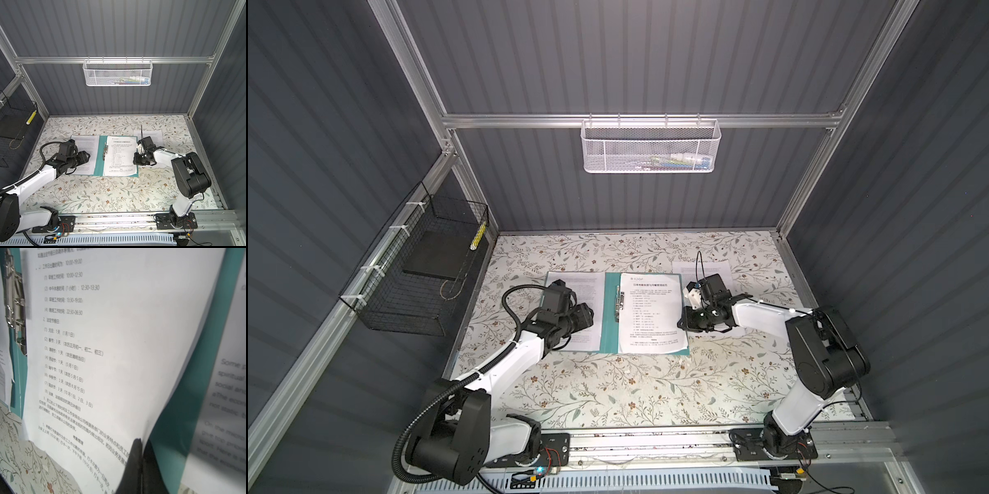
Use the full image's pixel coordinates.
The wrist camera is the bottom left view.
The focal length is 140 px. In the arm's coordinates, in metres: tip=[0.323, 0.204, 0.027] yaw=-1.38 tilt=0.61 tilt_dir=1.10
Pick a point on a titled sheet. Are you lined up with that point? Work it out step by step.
Titled sheet: pixel (123, 333)
Where the gripper would land if lowered straight down: (149, 436)
Error right in the picture: about -0.018 m
Error up in the picture: about 0.074 m
Picture right, in the arm's axes = (cos(yaw), sin(yaw)) = (cos(-1.38), sin(-1.38)) = (0.190, -0.982)
Picture up, in the arm's axes = (-sin(yaw), cos(yaw)) = (0.982, 0.190)
Move = error right * picture right + error up * picture up = -0.018 * (0.190, -0.982) + 0.074 * (0.982, 0.190) = (0.069, 0.032) m
New position = tip + move = (0.323, 0.204) + (0.069, 0.032) = (0.392, 0.236) m
Length of the move = sqrt(0.069^2 + 0.032^2) = 0.076 m
Lined up (within 0.02 m)? 0.076 >= 0.02, so no
